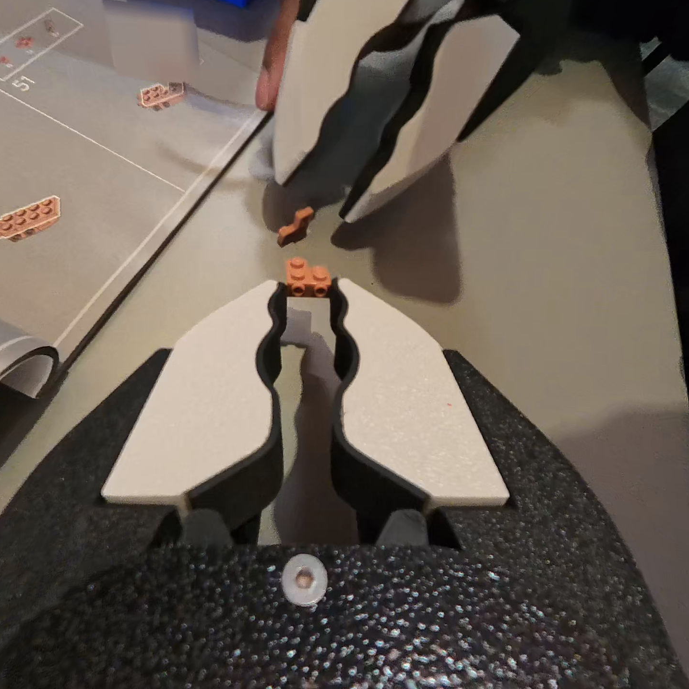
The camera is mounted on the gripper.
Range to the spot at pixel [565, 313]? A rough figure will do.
It's 22 cm away.
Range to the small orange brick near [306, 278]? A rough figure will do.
It's 14 cm away.
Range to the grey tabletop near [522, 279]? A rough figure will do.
It's 22 cm away.
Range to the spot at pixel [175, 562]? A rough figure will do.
It's 5 cm away.
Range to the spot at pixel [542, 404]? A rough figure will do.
It's 20 cm away.
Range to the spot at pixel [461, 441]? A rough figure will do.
It's 8 cm away.
